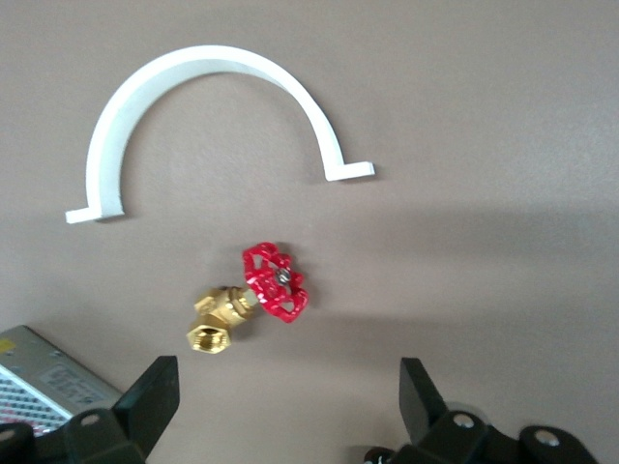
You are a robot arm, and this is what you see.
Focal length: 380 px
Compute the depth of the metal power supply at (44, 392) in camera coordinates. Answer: 247 millimetres
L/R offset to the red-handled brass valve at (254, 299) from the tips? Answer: 25 millimetres to the left
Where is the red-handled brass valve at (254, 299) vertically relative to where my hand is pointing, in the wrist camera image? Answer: 19 millimetres up
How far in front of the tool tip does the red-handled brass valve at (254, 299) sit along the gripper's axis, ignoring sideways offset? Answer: 64 millimetres
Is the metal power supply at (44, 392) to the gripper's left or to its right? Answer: left
